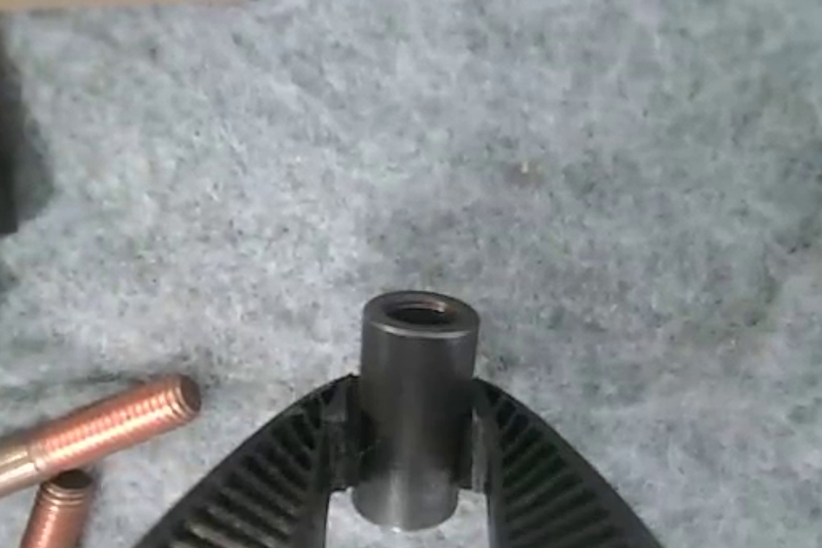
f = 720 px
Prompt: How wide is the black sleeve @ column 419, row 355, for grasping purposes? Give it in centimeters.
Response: Maybe 1.7 centimeters.

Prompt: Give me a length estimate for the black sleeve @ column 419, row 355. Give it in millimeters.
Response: around 38 millimeters

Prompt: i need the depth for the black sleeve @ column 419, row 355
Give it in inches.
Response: It's 4.1 inches away.

